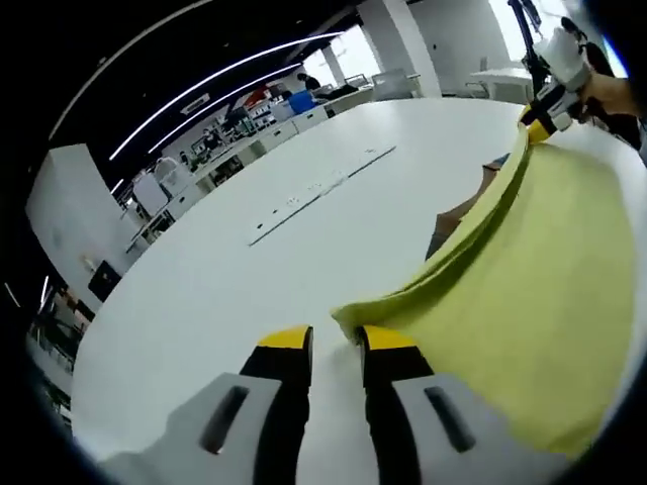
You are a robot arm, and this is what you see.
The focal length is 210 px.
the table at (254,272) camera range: 9.2 in
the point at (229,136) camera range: 182.2 in
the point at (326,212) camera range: 10.5 in
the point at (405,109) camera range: 20.5 in
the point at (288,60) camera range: 177.3 in
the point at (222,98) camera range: 168.9 in
